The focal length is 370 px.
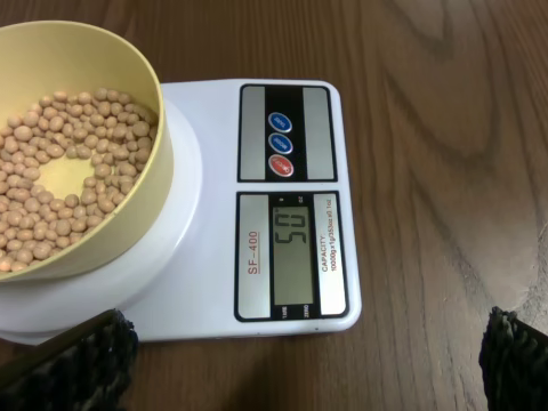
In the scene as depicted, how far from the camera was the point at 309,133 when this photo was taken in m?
0.222

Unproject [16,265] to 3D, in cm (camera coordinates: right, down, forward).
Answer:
(-11.3, 2.6, 17.4)

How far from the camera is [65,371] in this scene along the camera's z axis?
0.076m

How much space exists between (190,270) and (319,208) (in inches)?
2.91

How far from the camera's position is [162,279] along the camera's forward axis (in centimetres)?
18.6

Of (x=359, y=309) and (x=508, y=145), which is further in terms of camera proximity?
(x=508, y=145)

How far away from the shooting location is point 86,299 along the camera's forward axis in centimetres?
17.3

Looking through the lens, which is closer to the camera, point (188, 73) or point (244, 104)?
point (244, 104)

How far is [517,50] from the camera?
250 millimetres

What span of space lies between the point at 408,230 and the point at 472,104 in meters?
0.103

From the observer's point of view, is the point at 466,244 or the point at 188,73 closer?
the point at 466,244

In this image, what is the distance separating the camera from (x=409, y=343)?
0.184 metres

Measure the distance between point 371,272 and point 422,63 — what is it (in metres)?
0.157

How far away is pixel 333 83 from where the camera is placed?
10.05 inches

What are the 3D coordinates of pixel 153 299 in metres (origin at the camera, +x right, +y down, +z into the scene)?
(-0.057, 0.045, 0.184)

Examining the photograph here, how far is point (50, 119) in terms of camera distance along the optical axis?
0.204 metres

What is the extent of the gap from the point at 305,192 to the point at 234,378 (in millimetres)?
103

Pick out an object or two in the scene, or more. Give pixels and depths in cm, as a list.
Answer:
- display (289, 233): 19.6 cm
